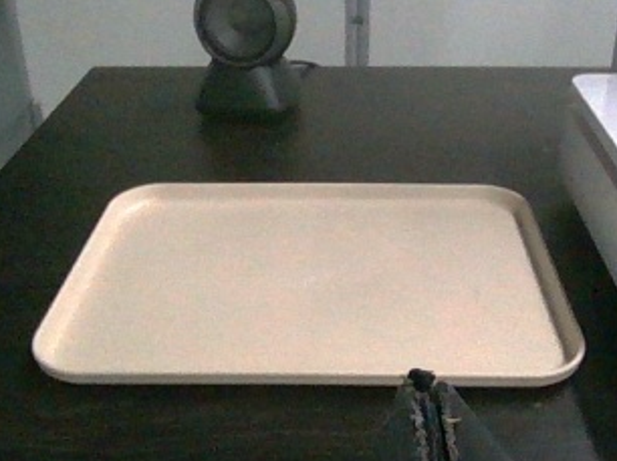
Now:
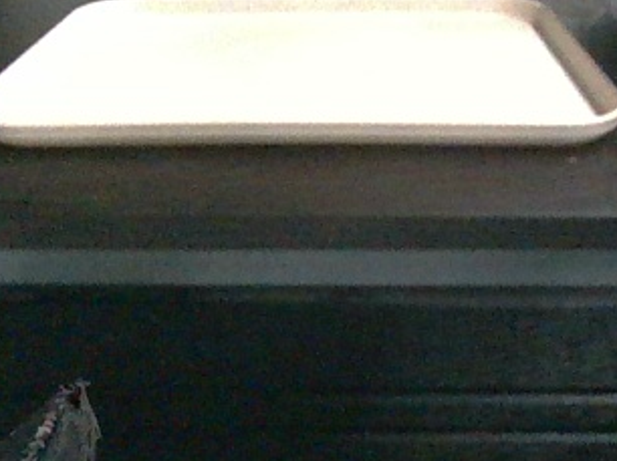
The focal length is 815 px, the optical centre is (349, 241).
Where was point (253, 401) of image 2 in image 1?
out of view
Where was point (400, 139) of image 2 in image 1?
[395, 378]
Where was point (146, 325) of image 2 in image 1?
out of view
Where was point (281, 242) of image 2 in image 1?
out of view
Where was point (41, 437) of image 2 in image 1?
on the gripper
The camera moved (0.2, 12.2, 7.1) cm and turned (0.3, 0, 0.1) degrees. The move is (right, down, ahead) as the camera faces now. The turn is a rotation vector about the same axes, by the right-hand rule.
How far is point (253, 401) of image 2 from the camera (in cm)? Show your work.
In image 1: out of view, so can't triangulate
Estimated depth: about 34.3 cm
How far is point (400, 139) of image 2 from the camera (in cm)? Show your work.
In image 1: (395, 378)
Lens distortion: small
Without the rotation = (395, 378) rotated by (-0.3, 0, -0.1) degrees = (395, 382)
Shift in y = 382 - 139 = 243 px
Pixels from centre = 382 - 241 = 141 px
Depth = (focal length * move down - pixels from centre * move ahead) / shift = (815 * 12.2 - 141 * 7.1) / 243 = (9943 - 1001.1) / 243 = 8941.9 / 243 = 36.8 cm
